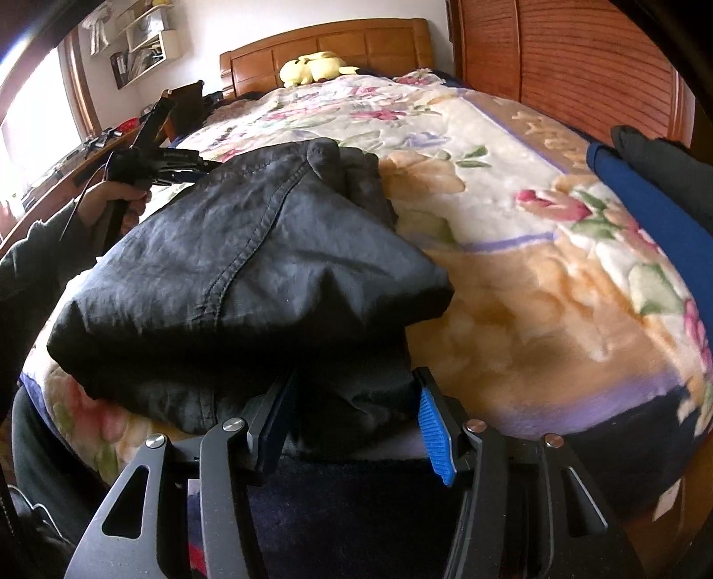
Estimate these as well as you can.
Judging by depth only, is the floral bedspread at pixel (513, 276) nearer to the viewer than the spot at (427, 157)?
yes

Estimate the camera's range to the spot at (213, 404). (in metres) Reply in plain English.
In this image, the depth of the spot at (213, 404) is roughly 0.112 m.

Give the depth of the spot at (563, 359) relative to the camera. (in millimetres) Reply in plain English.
From where the picture was taken, the spot at (563, 359) is about 122 mm away.

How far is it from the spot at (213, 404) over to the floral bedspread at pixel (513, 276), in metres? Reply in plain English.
distance from the spot at (213, 404) to the floral bedspread at pixel (513, 276) is roughly 0.207 m

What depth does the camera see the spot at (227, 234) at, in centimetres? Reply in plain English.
The z-distance from the camera to the spot at (227, 234) is 13.1 cm.

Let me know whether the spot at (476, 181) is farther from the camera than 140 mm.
yes

